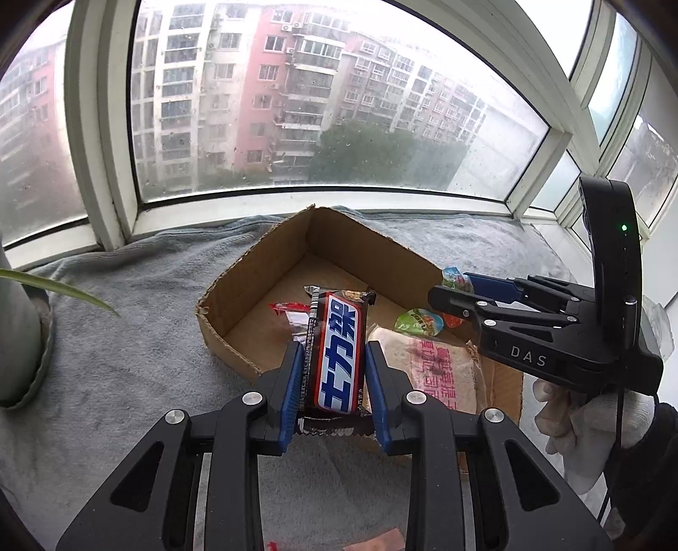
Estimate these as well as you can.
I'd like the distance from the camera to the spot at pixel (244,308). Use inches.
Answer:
8.5in.
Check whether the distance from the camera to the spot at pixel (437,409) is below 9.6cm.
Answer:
yes
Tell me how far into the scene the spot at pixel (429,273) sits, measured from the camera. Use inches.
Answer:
The depth is 9.8in.
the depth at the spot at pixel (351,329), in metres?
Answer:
Around 0.120m.
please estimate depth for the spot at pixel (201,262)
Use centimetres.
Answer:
Depth: 24.6cm.
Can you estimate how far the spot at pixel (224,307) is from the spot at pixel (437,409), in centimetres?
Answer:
Close to 16.6cm.
